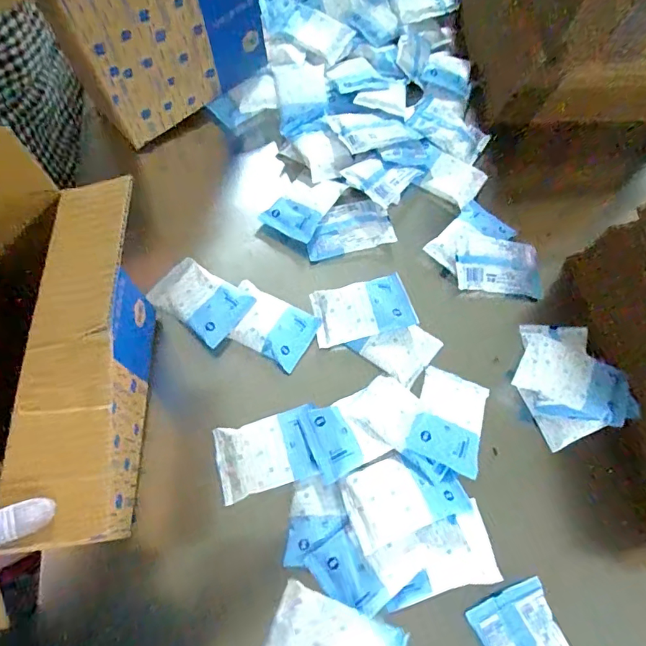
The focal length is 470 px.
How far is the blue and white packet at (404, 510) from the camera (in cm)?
51.7
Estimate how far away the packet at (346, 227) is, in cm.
68.8
